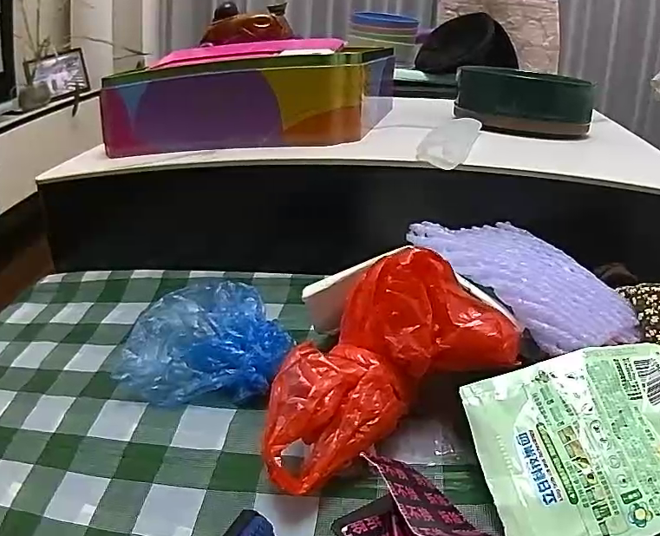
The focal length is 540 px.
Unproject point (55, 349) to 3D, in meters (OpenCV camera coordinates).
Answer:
(-0.214, 0.050, 0.370)

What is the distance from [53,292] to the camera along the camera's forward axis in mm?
453

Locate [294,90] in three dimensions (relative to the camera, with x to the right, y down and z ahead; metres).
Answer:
(-0.033, -0.139, 0.406)

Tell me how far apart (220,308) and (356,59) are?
0.226 meters

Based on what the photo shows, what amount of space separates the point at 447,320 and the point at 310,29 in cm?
211.4

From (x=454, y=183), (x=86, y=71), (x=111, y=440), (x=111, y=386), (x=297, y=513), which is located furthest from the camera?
(x=86, y=71)

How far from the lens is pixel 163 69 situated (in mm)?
422

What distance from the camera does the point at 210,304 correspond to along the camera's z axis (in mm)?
315

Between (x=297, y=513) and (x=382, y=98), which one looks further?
(x=382, y=98)

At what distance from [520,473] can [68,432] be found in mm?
256

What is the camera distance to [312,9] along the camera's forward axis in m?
2.057

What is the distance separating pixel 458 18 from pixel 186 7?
1.780 m

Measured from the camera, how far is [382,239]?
0.401 m

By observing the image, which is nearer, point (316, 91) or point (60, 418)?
point (60, 418)

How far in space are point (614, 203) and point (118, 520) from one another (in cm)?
37.2

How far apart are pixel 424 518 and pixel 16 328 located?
0.383m

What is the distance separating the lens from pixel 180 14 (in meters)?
2.133

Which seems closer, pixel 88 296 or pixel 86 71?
pixel 88 296

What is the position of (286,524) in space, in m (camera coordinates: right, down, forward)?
(-0.024, 0.111, 0.219)

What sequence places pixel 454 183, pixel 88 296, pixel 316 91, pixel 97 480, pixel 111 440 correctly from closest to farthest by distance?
pixel 97 480
pixel 111 440
pixel 454 183
pixel 316 91
pixel 88 296

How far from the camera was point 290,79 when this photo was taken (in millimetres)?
402

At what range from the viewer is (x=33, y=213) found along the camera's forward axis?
1590 millimetres

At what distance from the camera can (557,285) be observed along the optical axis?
0.274m
